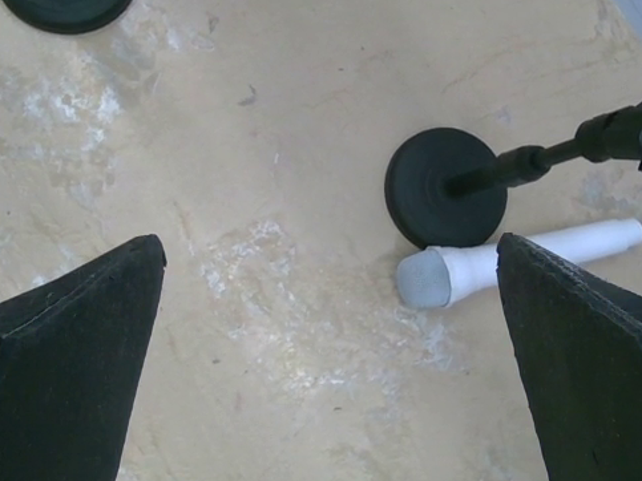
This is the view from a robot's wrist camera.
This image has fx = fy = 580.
Question: sideways offset the black round-based stand @ (437, 221) vs gripper
[cm]
Answer: right: 8.9 centimetres

Question: What's the fingertip-to-target distance if the target is the white microphone? [cm]
Answer: approx. 31.2 centimetres

